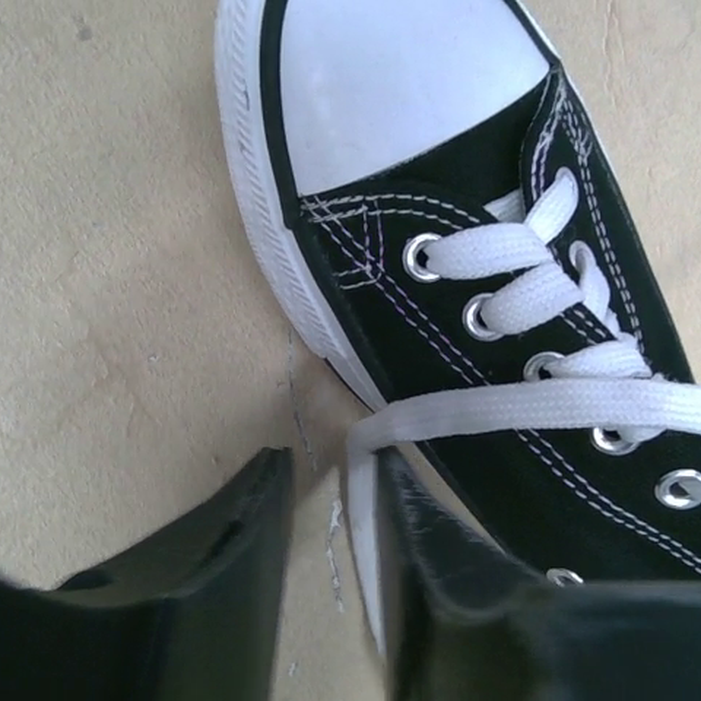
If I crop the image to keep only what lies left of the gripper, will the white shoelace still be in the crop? no
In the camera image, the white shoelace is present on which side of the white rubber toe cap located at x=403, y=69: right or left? right
